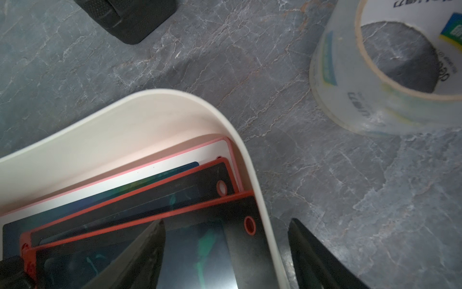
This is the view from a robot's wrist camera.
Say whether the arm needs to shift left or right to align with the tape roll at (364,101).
right
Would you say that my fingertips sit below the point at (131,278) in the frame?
no
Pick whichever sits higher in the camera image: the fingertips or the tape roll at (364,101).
the tape roll at (364,101)
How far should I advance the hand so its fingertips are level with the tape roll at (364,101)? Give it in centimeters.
2.9 centimeters
